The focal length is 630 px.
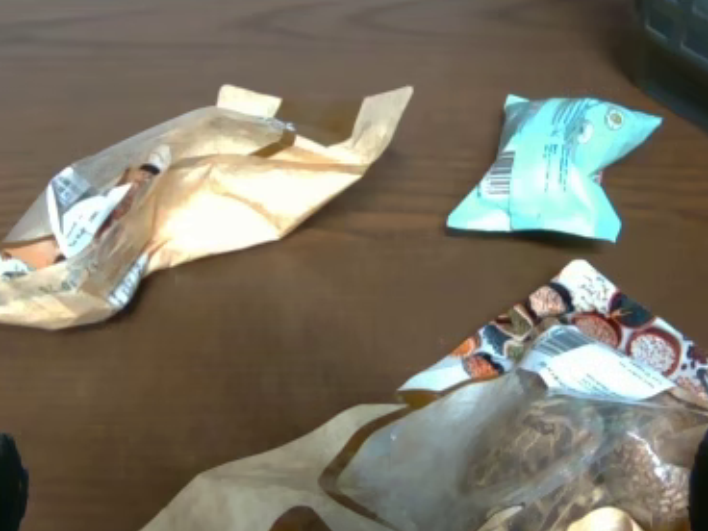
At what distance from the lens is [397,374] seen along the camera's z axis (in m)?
0.264

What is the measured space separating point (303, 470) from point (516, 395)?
0.082 m

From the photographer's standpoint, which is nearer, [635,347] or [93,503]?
[93,503]

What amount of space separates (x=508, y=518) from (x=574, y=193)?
0.158 meters

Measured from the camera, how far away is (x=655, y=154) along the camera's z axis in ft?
1.219

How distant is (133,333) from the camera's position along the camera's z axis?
0.906 ft

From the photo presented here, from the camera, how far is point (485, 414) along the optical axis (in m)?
0.237

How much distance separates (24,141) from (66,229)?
18.5 cm

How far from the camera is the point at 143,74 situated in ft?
1.416

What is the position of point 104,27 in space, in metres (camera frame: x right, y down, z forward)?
(-0.199, -0.190, 0.481)

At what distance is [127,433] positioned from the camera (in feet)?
0.794

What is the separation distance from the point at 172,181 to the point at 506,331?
16.0 cm

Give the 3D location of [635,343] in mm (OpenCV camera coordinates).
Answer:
(111, 31, 253)

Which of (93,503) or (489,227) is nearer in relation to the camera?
(93,503)

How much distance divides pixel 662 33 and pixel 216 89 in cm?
28.8

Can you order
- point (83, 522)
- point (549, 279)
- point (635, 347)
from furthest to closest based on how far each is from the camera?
point (549, 279) > point (635, 347) > point (83, 522)

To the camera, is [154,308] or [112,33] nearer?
[154,308]

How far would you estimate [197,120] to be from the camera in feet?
0.953

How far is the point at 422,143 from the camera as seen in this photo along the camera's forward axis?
0.377m

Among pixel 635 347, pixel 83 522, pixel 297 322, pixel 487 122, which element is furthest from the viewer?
pixel 487 122

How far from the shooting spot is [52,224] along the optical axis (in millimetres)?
231

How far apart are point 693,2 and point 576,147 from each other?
143mm

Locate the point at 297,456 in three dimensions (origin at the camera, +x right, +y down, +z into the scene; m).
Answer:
(-0.022, 0.072, 0.235)
